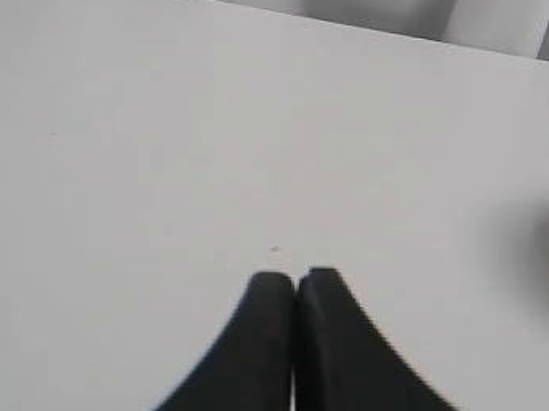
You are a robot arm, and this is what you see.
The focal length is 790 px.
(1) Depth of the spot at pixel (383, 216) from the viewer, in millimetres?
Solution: 452 millimetres
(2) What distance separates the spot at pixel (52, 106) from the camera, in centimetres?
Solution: 51.1 centimetres
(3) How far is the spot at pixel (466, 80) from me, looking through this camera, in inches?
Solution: 24.0 inches
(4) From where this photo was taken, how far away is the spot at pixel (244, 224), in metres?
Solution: 0.431 metres
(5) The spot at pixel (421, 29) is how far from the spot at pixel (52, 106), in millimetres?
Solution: 348 millimetres
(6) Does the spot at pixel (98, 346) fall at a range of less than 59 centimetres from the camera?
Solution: yes
